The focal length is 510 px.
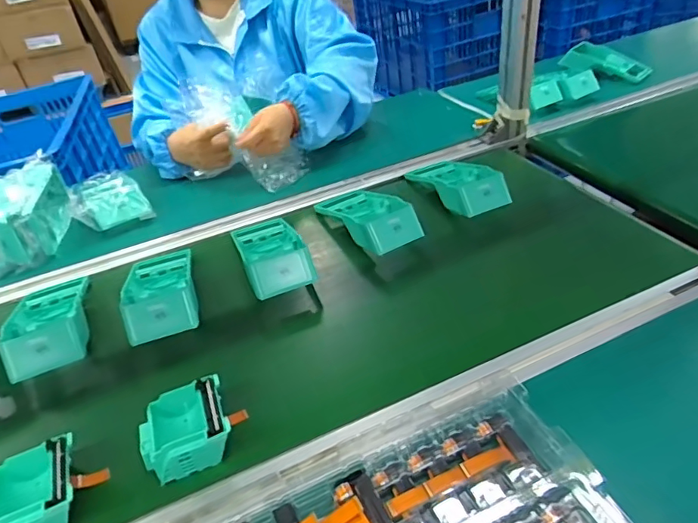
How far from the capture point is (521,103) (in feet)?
3.092

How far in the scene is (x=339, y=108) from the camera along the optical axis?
962 millimetres

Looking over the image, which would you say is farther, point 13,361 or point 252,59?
point 252,59

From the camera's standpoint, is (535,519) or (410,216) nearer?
(535,519)

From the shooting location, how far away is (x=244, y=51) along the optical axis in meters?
1.097

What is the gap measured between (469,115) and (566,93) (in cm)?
23.4

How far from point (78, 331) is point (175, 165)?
1.424ft

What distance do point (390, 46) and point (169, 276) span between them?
6.718ft

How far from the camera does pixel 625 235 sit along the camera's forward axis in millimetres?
793

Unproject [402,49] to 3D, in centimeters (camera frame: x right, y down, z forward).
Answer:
(24.5, -96.7, 232.9)

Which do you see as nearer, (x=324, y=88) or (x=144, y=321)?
(x=144, y=321)

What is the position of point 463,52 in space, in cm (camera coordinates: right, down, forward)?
(48.1, -87.5, 213.4)

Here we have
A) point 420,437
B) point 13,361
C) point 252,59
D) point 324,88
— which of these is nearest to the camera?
point 420,437

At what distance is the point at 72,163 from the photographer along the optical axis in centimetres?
110.6

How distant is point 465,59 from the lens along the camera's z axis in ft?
7.000

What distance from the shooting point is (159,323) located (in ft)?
1.940

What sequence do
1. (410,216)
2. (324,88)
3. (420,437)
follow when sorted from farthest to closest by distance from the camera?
(324,88), (410,216), (420,437)

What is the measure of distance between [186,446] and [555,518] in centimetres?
30.7

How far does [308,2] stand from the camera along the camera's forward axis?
1.046 m

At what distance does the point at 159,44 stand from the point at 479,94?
0.731m

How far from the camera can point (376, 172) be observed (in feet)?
2.921

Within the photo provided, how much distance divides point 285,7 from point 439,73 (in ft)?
3.919

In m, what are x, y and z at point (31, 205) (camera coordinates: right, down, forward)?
(-0.473, -0.084, 0.766)
